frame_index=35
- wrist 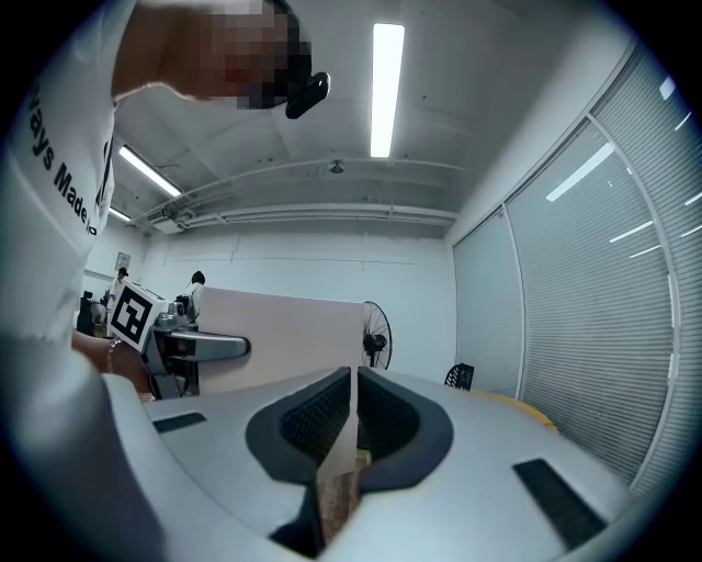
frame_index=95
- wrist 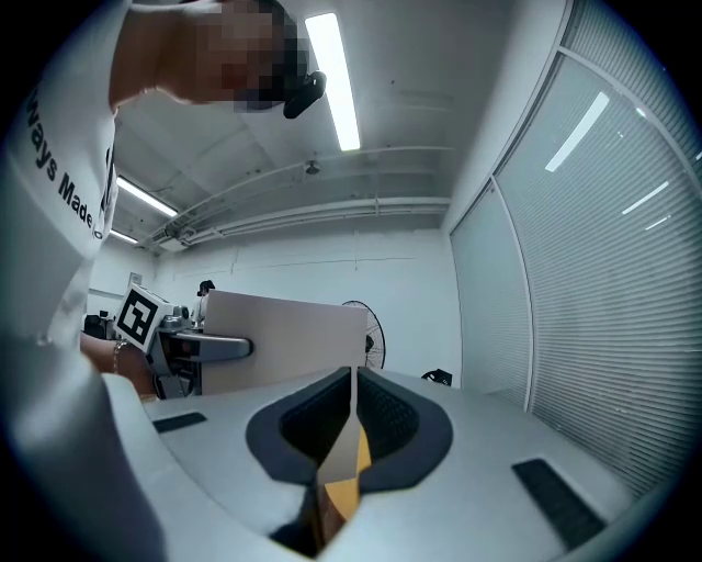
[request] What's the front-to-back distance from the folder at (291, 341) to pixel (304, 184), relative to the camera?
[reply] ~2.75 m.
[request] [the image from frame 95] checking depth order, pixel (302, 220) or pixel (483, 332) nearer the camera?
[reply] Pixel (483, 332).
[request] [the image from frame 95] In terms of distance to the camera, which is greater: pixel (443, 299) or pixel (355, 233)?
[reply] Pixel (355, 233).
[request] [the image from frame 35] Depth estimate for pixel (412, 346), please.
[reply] ~2.29 m.
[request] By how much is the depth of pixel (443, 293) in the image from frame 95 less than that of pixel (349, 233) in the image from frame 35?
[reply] 0.66 m.
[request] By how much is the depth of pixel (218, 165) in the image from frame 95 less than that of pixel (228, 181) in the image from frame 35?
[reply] 0.41 m.
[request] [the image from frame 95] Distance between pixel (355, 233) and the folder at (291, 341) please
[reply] ~2.73 m.
